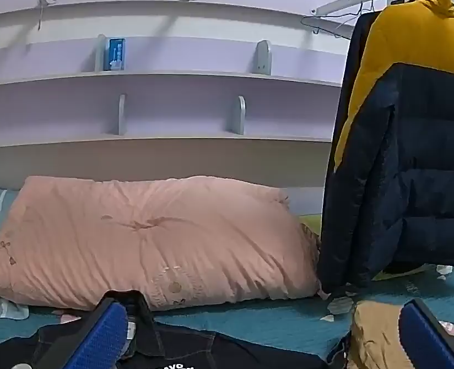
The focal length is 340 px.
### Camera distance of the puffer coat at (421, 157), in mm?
That's 816 mm.

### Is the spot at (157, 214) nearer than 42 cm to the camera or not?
no

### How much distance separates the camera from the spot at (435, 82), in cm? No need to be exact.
The spot at (435, 82) sits about 77 cm away.

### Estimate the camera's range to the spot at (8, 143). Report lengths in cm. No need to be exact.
Estimated at 120 cm.

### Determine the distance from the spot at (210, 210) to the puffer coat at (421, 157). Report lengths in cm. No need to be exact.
Around 62 cm, point to point.

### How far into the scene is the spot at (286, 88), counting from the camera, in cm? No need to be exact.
I'd estimate 146 cm.

